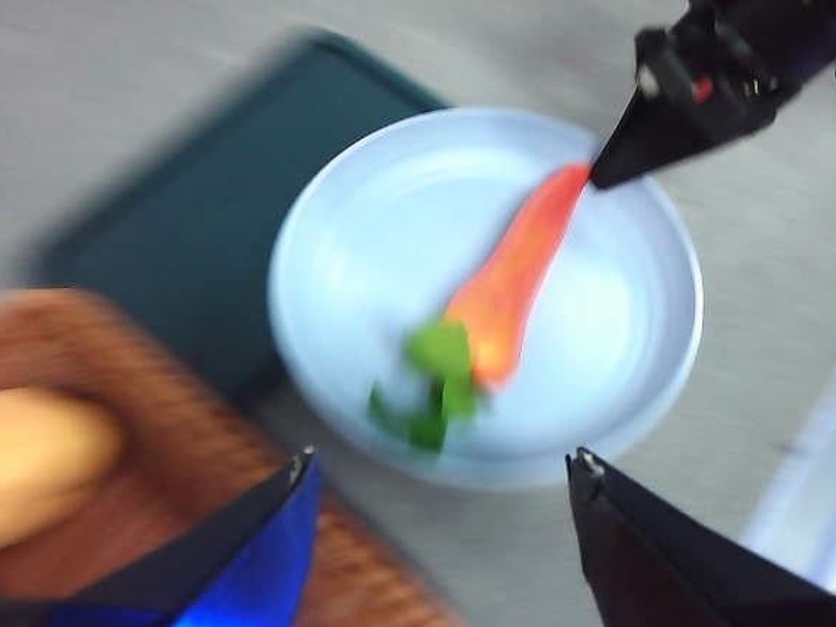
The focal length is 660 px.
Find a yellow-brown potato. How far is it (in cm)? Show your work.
Location: (37, 447)
Opposite edges: (47, 390), (47, 527)
Size in the image = 527 - 390 = 137 px
True size ≈ 6.2 cm
Distance = focal length * true size / size in the image = 660 * 6.2 / 137 = 29.9 cm
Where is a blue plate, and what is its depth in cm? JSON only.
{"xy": [394, 207], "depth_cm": 37.5}
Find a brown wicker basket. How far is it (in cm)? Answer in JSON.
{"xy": [191, 426], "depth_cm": 29.5}
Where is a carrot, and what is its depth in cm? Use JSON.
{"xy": [516, 272], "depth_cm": 33.6}
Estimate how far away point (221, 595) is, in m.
0.09
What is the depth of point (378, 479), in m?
0.34
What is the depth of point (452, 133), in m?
0.38
